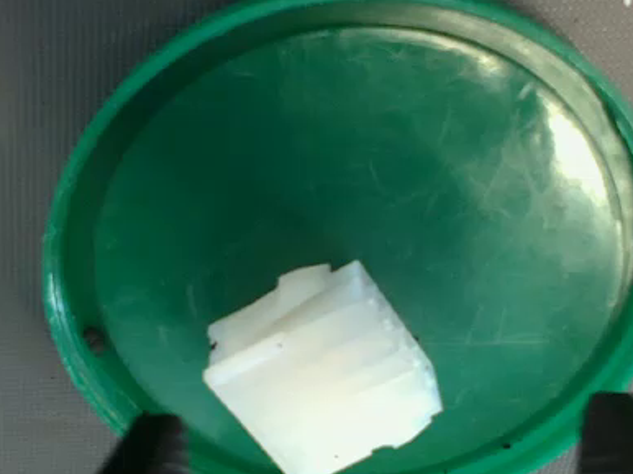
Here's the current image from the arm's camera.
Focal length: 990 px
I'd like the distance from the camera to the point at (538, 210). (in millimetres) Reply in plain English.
The camera sees the point at (538, 210) at a depth of 140 mm.
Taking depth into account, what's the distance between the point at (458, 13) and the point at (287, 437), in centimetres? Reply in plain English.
The distance separating the point at (458, 13) and the point at (287, 437) is roughly 6.7 cm.
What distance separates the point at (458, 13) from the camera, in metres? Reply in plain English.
The point at (458, 13) lies at roughly 0.124 m from the camera.
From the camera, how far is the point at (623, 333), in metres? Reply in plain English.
The point at (623, 333) is at a depth of 0.149 m.
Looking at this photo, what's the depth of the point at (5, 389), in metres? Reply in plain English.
The point at (5, 389) sits 0.154 m from the camera.
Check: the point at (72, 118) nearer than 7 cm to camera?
no
